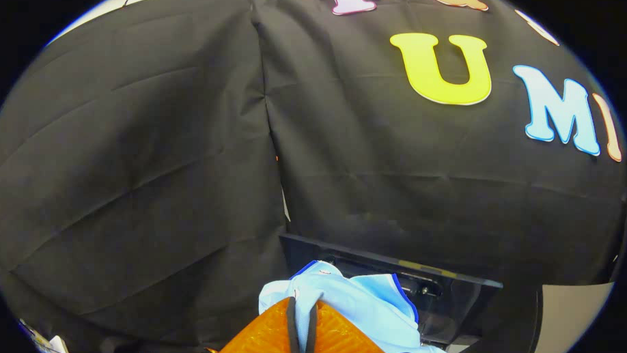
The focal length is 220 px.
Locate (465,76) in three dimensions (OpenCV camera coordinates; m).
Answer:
(0.478, -0.397, 0.522)

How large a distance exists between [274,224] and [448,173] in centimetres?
66.2

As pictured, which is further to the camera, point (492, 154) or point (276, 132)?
point (276, 132)

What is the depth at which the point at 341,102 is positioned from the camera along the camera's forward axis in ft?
2.346

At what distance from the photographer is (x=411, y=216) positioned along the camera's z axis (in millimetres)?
750

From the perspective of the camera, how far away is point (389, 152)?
72.2 cm

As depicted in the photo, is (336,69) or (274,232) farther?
(274,232)

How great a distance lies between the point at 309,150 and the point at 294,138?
0.240 feet

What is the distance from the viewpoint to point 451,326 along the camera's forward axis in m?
0.217

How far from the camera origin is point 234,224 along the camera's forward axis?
2.415 ft

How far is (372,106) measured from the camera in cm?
69.3

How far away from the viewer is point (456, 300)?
0.689 ft

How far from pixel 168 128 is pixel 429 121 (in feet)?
2.667

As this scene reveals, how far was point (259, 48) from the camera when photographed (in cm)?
72.9

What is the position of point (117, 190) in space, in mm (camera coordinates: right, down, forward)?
(-579, 11, 473)

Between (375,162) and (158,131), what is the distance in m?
0.715

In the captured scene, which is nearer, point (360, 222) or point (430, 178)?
point (430, 178)

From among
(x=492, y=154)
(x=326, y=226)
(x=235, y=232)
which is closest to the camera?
(x=492, y=154)

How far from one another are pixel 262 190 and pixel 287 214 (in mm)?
169

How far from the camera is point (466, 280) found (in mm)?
202

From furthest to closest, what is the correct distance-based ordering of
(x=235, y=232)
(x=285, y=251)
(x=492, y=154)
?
(x=235, y=232) → (x=492, y=154) → (x=285, y=251)

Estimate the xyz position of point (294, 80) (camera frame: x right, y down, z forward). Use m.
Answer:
(-0.065, -0.396, 0.725)

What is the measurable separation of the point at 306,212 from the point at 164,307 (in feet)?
2.369
